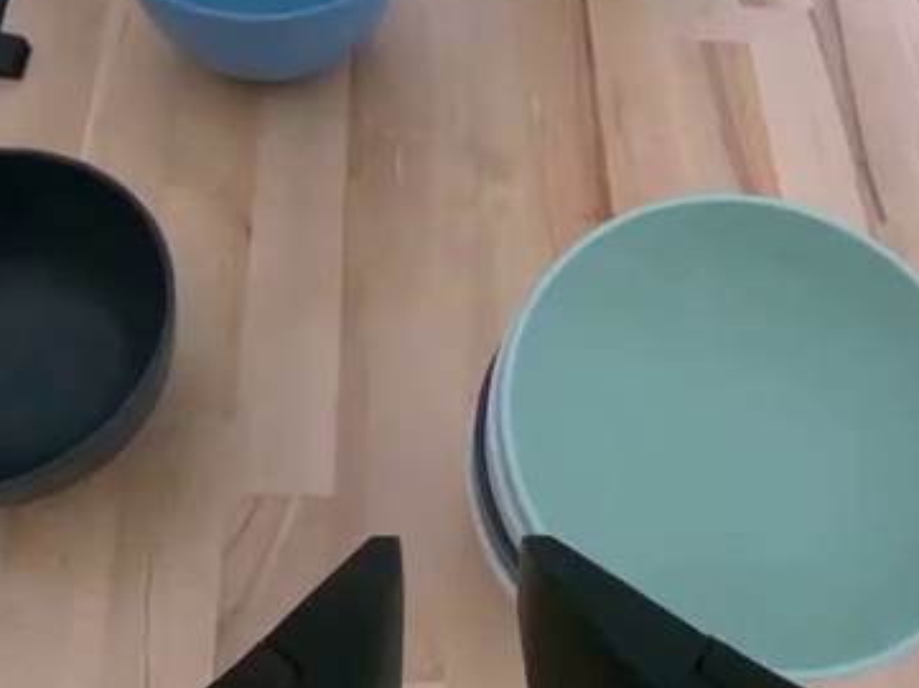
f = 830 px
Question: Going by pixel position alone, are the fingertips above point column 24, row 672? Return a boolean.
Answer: True.

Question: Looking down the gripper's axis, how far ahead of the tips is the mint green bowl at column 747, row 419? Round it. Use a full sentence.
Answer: The remaining forward travel before the fingers are even with the mint green bowl at column 747, row 419 is 0.17 m.

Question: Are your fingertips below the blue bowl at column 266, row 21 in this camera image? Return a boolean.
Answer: True.

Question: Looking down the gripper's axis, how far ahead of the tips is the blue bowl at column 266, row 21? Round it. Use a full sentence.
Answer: The remaining forward travel before the fingers are even with the blue bowl at column 266, row 21 is 0.32 m.

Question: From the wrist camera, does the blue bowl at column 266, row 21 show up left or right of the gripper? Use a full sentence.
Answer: With the gripper as reference, the blue bowl at column 266, row 21 sits to the left.

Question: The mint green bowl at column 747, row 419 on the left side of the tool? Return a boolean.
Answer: false

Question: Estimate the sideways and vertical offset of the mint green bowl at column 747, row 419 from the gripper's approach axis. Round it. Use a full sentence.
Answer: To center the mint green bowl at column 747, row 419 on the tool axis, the gripper moves 0.11 m right and 0.04 m down.

